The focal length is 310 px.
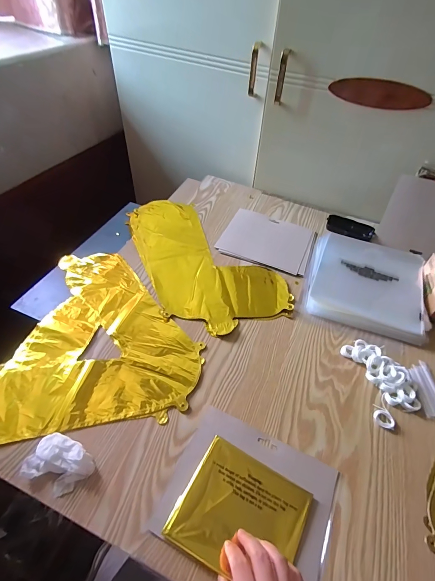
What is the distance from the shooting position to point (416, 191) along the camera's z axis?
69.4cm

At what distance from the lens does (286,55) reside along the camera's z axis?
647 mm

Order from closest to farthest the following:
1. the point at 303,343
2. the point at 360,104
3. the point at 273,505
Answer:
the point at 273,505, the point at 303,343, the point at 360,104

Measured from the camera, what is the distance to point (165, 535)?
1.184ft

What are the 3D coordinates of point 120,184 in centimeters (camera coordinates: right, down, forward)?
(-40.8, -44.6, 129.9)

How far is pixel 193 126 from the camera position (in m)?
1.14

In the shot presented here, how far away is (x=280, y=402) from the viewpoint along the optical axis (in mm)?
479

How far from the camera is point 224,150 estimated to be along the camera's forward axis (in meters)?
1.21

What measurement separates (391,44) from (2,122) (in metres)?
0.94

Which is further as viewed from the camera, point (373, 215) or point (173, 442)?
point (373, 215)

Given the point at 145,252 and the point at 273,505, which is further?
the point at 145,252

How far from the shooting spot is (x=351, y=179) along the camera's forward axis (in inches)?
31.10

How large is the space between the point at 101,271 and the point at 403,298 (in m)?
0.61

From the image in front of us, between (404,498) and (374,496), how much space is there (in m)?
0.04

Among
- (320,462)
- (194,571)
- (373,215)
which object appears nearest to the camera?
(194,571)

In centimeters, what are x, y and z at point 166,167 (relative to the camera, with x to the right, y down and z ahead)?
(-19.5, -47.1, 118.4)

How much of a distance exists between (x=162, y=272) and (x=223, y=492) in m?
0.41

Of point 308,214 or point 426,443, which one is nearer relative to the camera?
point 426,443

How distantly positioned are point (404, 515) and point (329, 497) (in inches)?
3.72

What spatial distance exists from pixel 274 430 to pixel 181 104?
1078 millimetres

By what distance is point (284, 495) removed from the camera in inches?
15.39

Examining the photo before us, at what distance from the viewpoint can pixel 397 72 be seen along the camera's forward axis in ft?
2.06

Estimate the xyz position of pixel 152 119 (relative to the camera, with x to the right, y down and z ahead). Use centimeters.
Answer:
(-22.3, -59.0, 106.8)
